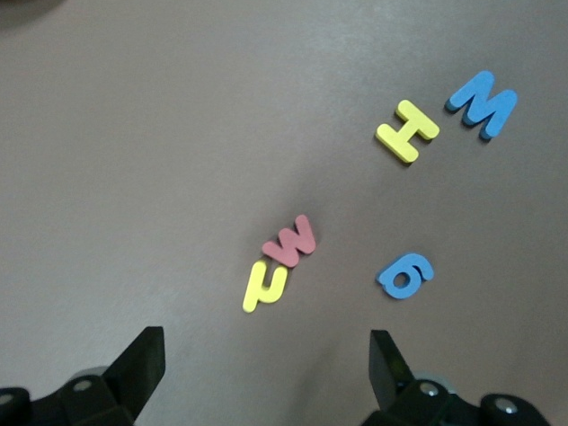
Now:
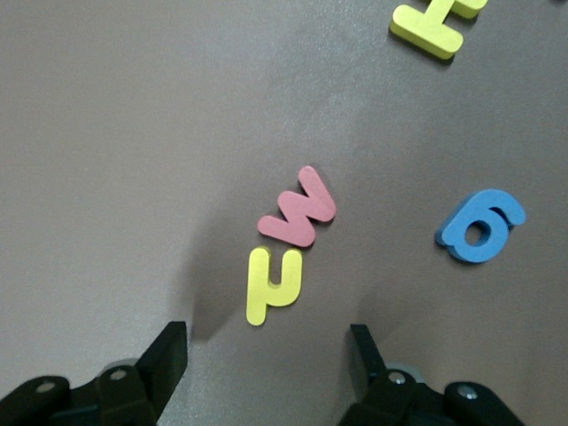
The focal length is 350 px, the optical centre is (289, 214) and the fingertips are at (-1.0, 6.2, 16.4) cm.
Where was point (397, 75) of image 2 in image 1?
[373, 166]
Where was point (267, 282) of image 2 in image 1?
[261, 285]
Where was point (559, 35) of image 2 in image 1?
[479, 163]
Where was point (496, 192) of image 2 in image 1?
[418, 256]
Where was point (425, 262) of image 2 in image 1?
[366, 292]
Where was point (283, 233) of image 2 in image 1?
[278, 255]
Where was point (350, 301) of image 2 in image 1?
[313, 307]
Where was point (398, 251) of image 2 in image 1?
[350, 281]
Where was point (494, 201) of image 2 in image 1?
[416, 262]
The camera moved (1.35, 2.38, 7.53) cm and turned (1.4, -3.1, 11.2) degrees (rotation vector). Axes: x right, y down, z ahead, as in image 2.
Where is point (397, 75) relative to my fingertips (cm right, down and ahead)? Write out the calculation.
In image 1: (373, 166)
Lens distortion: small
Corrected for the turn = (373, 166) rotated by (-1.4, 3.1, -11.2) degrees = (383, 157)
Shift in y = 157 − 75 = 82 px
Pixels from centre = 157 − 214 = -57 px
Depth = (focal length × move down − pixels from centre × move ahead) ÷ shift = (350 × 2.38 − (-57) × 7.53) ÷ 82 = (833 − (-429.21)) ÷ 82 = 1262.21 ÷ 82 = 15.4 cm
Right of the camera = (x − centre x) × depth ÷ focal length = (397 − 289) × 15.4 ÷ 350 = 4.8 cm
Down from the camera = (y − centre y) × depth ÷ focal length = (75 − 214) × 15.4 ÷ 350 = -6.1 cm
Offset = (right, down, depth) − fingertips = (4.8, -6.1, 15.4) − (-1.0, 6.2, 16.4) = (5.8, -12.3, -1.0) cm
Between the fingers? no
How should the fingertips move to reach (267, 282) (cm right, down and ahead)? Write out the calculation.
In image 1: (261, 285)
Lens distortion: small
Corrected for the turn = (261, 285) rotated by (-1.4, 3.1, -11.2) degrees = (295, 296)
Shift in x = 295 − 267 = 28 px
Pixels from centre = 295 − 289 = 6 px
Depth = (focal length × move right − pixels from centre × move ahead) ÷ shift = (350 × 1.35 − 6 × 7.53) ÷ 28 = (472.5 − 45.18) ÷ 28 = 427.32 ÷ 28 = 15.3 cm
Right of the camera = (x − centre x) × depth ÷ focal length = (267 − 289) × 15.3 ÷ 350 = -1.0 cm
Down from the camera = (y − centre y) × depth ÷ focal length = (282 − 214) × 15.3 ÷ 350 = 3.0 cm
Offset = (right, down, depth) − fingertips = (-1.0, 3.0, 15.3) − (-1.0, 6.2, 16.4) = (0.0, -3.2, -1.1) cm
Between the fingers? no
